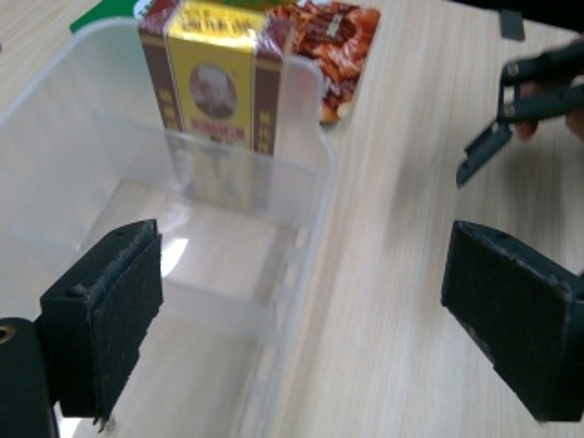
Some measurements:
pixel x=59, y=112 depth estimate - 18.9 centimeters
pixel x=79, y=81 camera distance - 19.7 centimeters
viewer distance to pixel x=486, y=376 - 22.4 centimeters
pixel x=477, y=271 or pixel x=236, y=278 nearer camera - pixel x=477, y=271
pixel x=112, y=174 camera depth - 24.9 centimeters
depth reading for pixel x=196, y=395 - 19.9 centimeters
